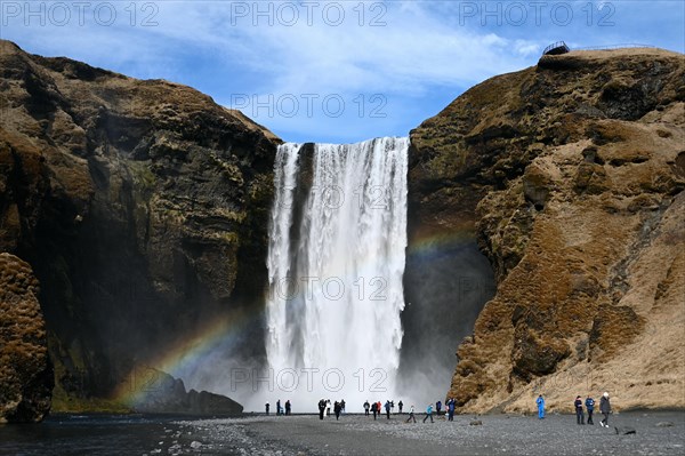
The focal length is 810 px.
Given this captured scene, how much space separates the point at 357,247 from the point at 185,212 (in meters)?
17.0

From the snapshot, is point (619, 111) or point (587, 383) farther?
point (619, 111)

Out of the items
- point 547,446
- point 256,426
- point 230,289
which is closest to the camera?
point 547,446

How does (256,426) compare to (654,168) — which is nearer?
(256,426)

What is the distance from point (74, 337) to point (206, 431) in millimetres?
33160

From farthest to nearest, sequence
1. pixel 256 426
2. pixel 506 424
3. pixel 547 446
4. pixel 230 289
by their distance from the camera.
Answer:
1. pixel 230 289
2. pixel 256 426
3. pixel 506 424
4. pixel 547 446

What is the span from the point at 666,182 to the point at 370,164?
32.8 metres

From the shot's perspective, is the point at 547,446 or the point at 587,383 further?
the point at 587,383

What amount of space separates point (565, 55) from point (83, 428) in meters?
48.4

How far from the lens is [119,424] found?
48.3 meters

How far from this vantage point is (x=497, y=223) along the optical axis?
62.2 m

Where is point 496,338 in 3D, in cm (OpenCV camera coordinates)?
(968, 698, 5134)

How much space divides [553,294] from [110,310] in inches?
1746

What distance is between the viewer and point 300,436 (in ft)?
115

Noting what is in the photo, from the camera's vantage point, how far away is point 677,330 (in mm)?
40250

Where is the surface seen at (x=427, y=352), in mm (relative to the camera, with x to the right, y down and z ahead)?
(7553, 11050, 72312)

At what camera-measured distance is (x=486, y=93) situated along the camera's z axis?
74625 millimetres

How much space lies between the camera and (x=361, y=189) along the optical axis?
7938cm

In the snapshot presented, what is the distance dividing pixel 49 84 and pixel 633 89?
5204cm

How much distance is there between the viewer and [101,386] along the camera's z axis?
6950cm

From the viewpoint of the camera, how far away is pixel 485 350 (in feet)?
168

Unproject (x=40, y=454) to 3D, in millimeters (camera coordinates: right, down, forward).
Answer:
(-10614, 7946, 28625)

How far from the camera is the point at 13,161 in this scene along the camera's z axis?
60406 millimetres
